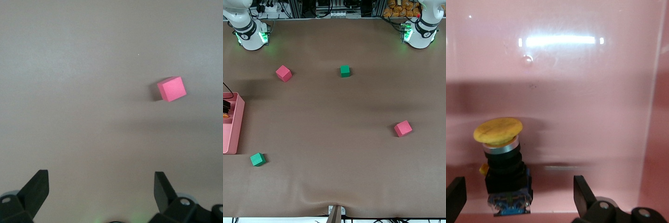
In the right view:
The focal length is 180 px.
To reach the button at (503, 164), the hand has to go left.
